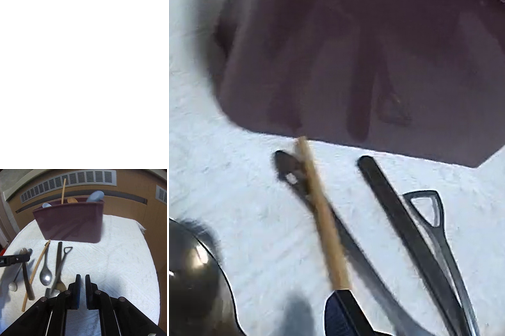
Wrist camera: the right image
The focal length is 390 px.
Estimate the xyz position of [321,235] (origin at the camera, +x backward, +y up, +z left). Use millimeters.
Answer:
(-159, -27, 6)

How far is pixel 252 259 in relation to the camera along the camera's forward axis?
0.455 feet

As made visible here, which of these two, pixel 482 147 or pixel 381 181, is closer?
pixel 381 181

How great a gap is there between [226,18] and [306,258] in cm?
11.9

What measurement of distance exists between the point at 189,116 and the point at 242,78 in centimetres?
3.0

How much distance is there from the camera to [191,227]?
0.13 m

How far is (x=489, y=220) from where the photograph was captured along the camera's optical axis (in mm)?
226

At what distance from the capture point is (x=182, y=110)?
15.9cm

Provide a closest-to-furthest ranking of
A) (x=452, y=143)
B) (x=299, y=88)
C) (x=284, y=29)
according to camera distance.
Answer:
(x=284, y=29) → (x=299, y=88) → (x=452, y=143)

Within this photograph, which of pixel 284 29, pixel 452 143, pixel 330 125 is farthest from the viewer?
pixel 452 143

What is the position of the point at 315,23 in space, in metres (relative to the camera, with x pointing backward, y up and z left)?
(-0.128, 0.049, 0.005)

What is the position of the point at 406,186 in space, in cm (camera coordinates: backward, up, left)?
(-20.2, -0.9, -3.6)

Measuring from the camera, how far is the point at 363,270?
161mm

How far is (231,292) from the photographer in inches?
5.01

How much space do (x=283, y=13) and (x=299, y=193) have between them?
0.244 ft

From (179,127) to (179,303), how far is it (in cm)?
7.7

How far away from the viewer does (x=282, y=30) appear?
0.13 metres

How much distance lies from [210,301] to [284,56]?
0.09m

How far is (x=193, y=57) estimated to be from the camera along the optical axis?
180mm

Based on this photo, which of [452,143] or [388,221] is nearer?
[388,221]

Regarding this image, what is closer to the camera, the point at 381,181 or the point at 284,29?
the point at 284,29

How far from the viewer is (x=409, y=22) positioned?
136mm

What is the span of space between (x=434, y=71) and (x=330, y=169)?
6.5 cm
